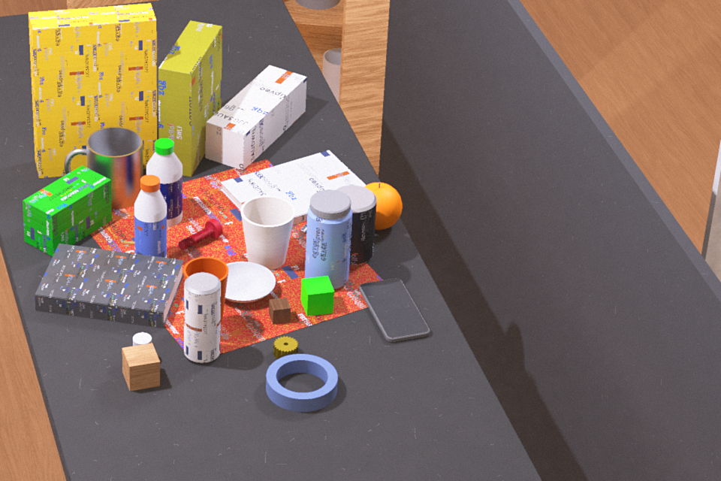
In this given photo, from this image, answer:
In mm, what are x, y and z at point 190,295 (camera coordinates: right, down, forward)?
(-246, 80, 3157)

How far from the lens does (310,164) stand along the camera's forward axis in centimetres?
364.7

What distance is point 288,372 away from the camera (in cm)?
321.6

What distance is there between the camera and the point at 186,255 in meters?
3.447

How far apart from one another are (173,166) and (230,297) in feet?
0.851

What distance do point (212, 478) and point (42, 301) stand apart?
1.499 feet

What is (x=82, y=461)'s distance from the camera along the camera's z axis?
3.040m

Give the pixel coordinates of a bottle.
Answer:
[168, 178]

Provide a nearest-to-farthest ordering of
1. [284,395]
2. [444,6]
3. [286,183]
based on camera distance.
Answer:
[284,395]
[286,183]
[444,6]

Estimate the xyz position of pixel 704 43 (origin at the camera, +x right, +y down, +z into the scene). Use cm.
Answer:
(90.8, -52.1, 576.2)

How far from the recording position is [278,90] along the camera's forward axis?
3.725 m

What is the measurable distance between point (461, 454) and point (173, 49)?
902 mm

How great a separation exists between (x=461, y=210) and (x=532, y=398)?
0.425m

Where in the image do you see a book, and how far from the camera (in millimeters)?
(110, 285), 3323 millimeters

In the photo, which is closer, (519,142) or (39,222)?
(39,222)

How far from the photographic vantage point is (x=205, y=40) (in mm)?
3601

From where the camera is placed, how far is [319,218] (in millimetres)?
3313

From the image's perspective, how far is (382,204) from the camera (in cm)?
348.5

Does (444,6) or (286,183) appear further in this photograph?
(444,6)
